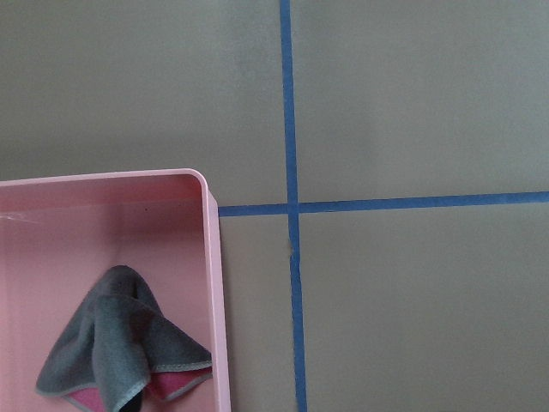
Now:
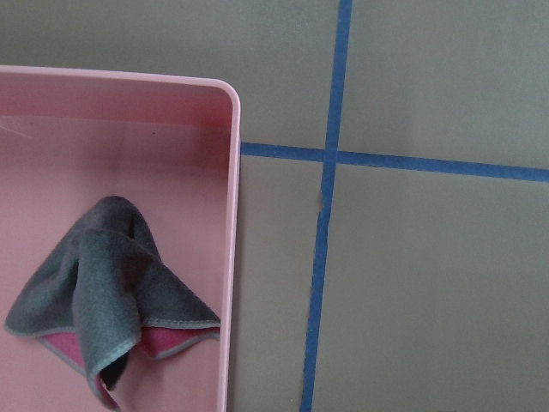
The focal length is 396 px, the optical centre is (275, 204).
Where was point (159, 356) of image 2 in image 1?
[168, 398]
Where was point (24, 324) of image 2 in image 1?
[52, 384]
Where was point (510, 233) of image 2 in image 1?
[453, 251]
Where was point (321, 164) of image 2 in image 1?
[286, 215]
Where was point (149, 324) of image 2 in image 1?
[157, 370]
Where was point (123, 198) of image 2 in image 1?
[126, 266]
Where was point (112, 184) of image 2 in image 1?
[116, 255]
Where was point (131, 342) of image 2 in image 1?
[142, 383]
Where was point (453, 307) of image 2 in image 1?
[416, 322]
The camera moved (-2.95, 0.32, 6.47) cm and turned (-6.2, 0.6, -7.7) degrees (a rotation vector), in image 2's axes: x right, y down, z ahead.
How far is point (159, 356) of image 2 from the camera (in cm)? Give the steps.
Match in image 1: (168, 398)
Lens distortion: small
With the camera's turn undone = (168, 398) rotated by (6.2, -0.6, 7.7) degrees = (147, 333)
Parallax in y = 333 - 356 = -23 px
Pixels from centre = 333 - 204 = 129 px
Depth = (focal length · move down - pixels from centre · move ahead) / parallax = (396 · 0.32 - 129 · 6.47) / (-23) = (126.72 - 834.63) / (-23) = -707.91 / (-23) = 30.8 cm
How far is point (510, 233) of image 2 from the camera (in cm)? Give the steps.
Match in image 1: (453, 251)
Lens distortion: small
With the camera's turn undone = (453, 251) rotated by (6.2, -0.6, 7.7) degrees = (441, 231)
Parallax in x = 441 - 510 = -69 px
Pixels from centre = 441 - 275 = 166 px
Depth = (focal length · move right - pixels from centre · move ahead) / parallax = (396 · (-2.95) - 166 · 6.47) / (-69) = (-1168.2 - 1074.02) / (-69) = -2242.22 / (-69) = 32.5 cm
